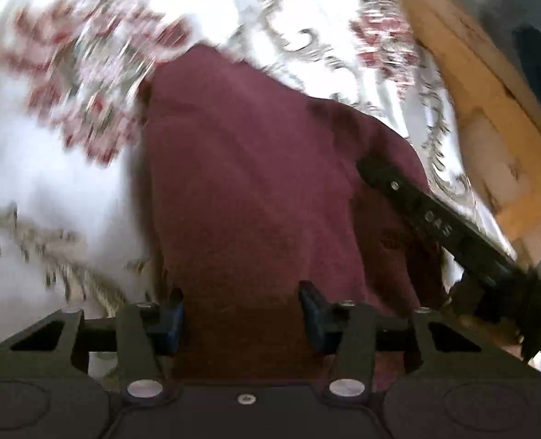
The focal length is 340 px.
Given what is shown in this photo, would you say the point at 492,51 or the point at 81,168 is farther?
the point at 492,51

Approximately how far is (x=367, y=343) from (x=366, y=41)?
383 millimetres

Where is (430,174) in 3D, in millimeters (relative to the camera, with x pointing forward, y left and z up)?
(400, -203, 54)

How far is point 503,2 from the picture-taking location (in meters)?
0.310

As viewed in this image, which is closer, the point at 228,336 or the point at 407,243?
the point at 228,336

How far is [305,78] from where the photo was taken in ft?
1.059

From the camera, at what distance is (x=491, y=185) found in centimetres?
44.1

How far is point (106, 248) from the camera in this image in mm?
173

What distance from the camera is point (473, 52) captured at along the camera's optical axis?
411mm

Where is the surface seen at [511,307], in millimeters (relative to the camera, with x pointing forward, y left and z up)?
(163, -144, -53)

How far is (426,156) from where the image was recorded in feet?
1.347

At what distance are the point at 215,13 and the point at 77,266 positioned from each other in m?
0.251

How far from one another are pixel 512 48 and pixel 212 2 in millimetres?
381

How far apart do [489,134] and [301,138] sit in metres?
0.364

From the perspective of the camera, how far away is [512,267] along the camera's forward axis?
0.158 m

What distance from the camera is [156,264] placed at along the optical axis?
183 millimetres

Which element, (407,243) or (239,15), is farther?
(239,15)
